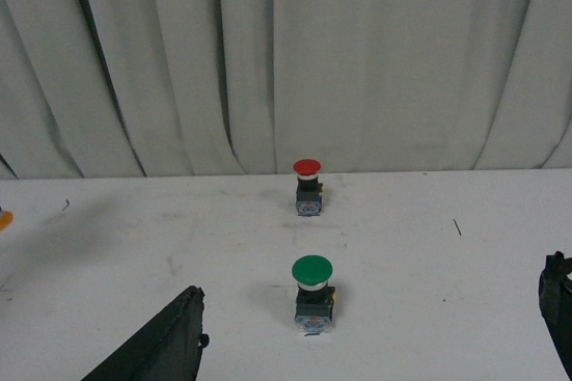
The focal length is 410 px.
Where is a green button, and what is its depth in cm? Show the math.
Position in the image: (311, 270)
Endpoints: (292, 270), (331, 270)
Span in the image = 331 - 292 = 39 px
Actual span ≈ 3.6 cm
Distance = focal length · actual span / span in the image = 410 · 3.6 / 39 = 37.8 cm
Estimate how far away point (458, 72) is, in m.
0.584
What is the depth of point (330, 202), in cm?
62.1
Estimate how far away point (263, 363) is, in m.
0.384
